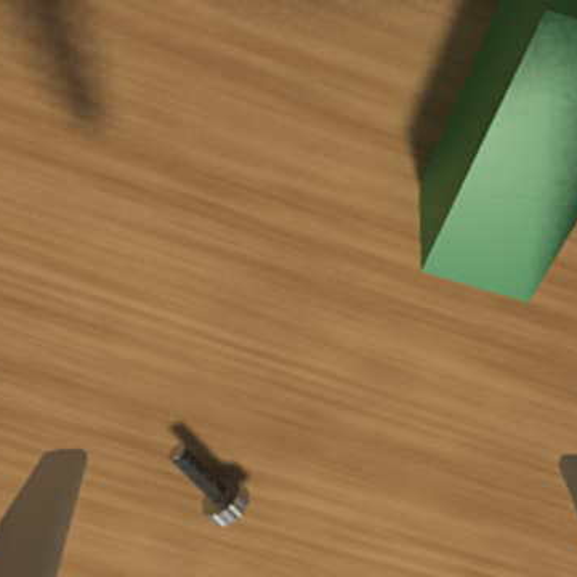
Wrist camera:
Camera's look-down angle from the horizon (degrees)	52
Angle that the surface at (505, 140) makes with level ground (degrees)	0
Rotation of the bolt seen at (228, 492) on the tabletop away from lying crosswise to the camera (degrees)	57
